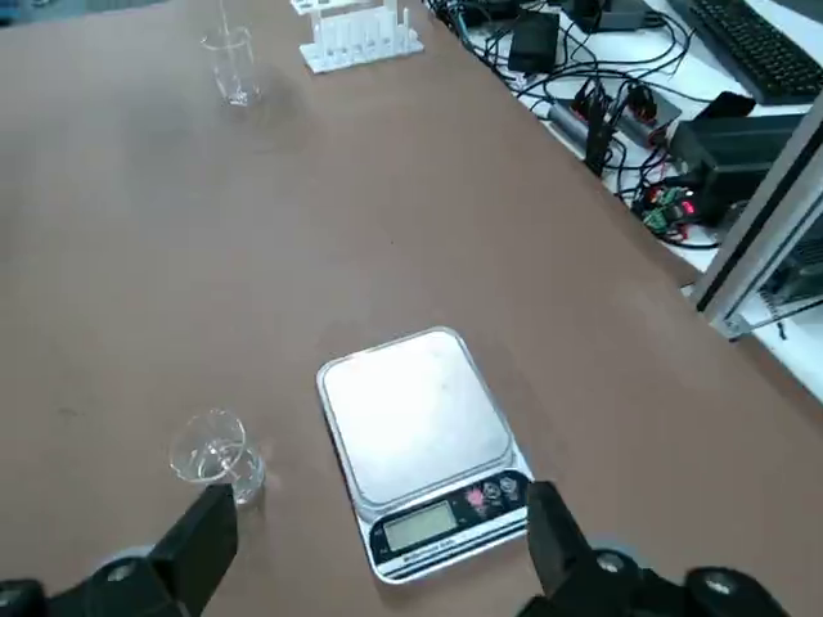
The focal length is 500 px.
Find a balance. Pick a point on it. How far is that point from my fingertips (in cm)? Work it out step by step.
Where the fingertips would meet: at (385, 485), depth ≈ 15.6 cm
Balance: at (435, 469), depth ≈ 40.8 cm
Ahead = object depth − fingertip depth = 40.8 − 15.6 = 25.2 cm
Right of the fingertips ≈ 2.7 cm
Down from the fingertips ≈ 7.6 cm
Straight-line distance = √(ahead² + right² + down²) = √(25.2² + 2.7² + 7.6²) = 26.5 cm
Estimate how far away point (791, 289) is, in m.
0.538
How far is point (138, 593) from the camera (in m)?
0.089
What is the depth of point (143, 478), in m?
0.443
